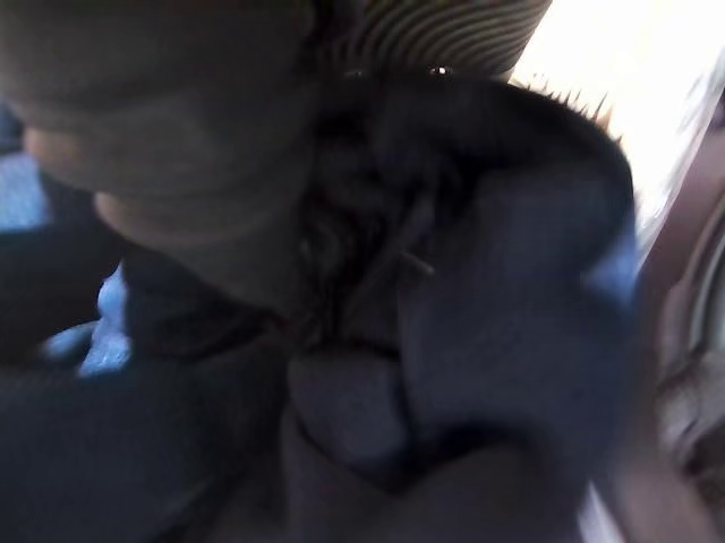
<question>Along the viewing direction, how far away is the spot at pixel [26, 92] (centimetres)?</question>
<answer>5.7 centimetres</answer>
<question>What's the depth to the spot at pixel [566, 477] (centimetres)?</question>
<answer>6.9 centimetres</answer>
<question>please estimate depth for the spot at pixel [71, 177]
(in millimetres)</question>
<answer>59 millimetres</answer>
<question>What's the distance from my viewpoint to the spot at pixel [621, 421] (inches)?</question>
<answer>3.0 inches</answer>
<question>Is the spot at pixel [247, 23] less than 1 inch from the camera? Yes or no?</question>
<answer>no</answer>
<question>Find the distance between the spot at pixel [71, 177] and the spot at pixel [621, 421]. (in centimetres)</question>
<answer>11.6 centimetres</answer>
